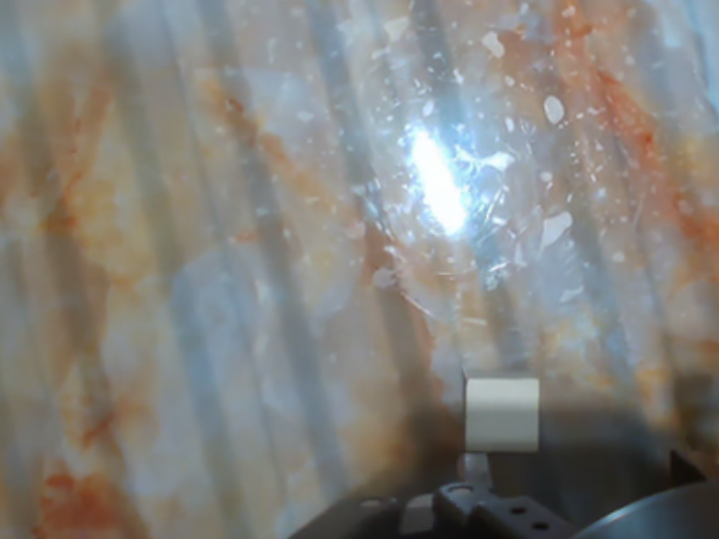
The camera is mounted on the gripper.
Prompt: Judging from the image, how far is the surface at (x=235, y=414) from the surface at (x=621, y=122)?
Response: 0.214 m

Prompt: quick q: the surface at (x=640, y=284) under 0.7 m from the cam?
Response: yep

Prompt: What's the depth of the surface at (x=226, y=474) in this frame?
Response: 0.359 m

